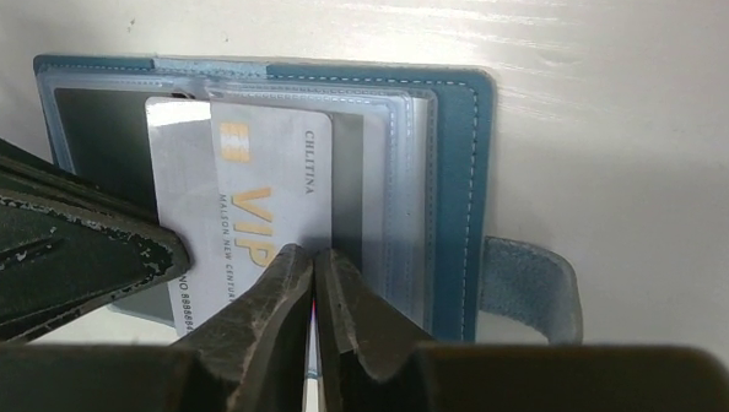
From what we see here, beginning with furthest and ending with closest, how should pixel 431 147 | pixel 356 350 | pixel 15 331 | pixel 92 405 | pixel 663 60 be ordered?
pixel 15 331, pixel 431 147, pixel 663 60, pixel 356 350, pixel 92 405

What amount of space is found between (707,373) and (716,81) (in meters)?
0.089

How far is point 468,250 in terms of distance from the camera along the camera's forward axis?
0.135 metres

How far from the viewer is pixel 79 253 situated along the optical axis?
5.91 inches

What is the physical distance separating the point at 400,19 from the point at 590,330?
0.089 meters

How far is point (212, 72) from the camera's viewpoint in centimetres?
14.8

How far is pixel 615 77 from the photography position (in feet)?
0.362

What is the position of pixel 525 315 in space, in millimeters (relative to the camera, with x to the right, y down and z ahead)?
(41, 28, 138)

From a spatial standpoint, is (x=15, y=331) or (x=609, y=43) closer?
(x=609, y=43)

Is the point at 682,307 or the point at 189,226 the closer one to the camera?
the point at 682,307

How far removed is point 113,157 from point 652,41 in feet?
0.511

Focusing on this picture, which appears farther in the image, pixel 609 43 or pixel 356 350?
pixel 609 43

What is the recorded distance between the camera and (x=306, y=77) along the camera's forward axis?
0.138 m

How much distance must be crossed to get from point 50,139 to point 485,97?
0.503ft

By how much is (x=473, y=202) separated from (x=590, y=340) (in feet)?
0.149

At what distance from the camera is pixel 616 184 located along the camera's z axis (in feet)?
0.389

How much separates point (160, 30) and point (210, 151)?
4.0 cm

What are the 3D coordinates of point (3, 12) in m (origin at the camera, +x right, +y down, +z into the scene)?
(-0.133, -0.071, 0.181)

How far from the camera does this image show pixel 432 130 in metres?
0.126

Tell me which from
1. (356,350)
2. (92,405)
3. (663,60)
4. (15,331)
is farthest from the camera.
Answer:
(15,331)

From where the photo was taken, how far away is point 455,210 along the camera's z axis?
0.435 feet

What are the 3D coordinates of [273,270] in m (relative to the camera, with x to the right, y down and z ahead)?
(-0.021, 0.015, 0.120)

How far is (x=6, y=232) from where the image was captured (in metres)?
0.140
